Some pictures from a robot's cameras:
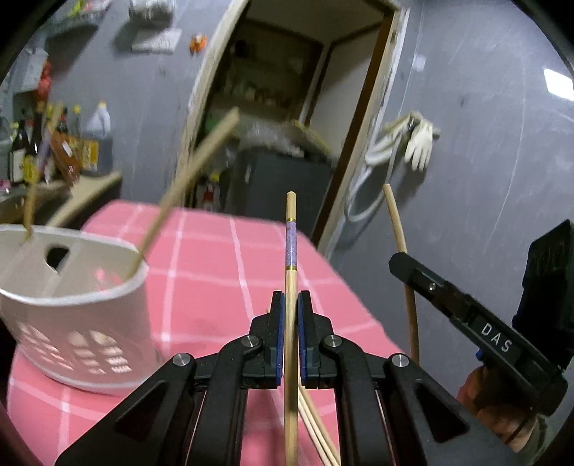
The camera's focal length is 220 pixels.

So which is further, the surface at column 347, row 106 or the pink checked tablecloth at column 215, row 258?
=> the surface at column 347, row 106
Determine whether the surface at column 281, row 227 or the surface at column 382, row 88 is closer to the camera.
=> the surface at column 281, row 227
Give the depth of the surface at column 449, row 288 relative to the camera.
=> 0.101 m
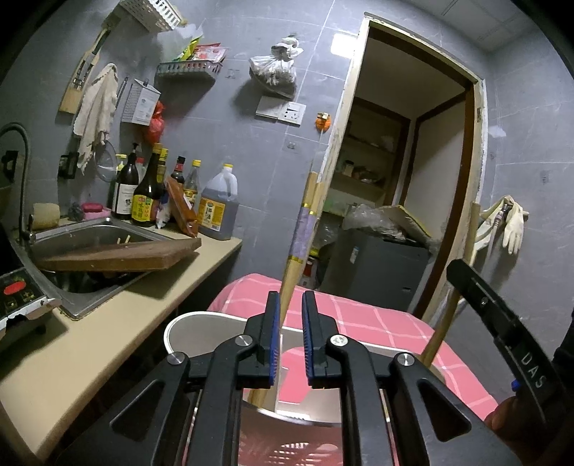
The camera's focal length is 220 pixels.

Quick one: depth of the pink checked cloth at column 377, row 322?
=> 0.411 m
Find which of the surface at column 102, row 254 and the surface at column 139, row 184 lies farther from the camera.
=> the surface at column 139, row 184
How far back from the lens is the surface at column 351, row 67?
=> 0.656 m
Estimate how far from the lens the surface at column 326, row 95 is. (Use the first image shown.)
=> 1.492 m
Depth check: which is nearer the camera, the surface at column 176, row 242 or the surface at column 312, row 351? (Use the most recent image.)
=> the surface at column 312, row 351
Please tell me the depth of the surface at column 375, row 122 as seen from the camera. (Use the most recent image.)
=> 1.866 m
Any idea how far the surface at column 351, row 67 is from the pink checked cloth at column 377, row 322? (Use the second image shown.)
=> 0.911 m
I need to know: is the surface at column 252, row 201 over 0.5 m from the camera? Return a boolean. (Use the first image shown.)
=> true
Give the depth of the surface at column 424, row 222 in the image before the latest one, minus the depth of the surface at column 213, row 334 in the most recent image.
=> 0.576 m
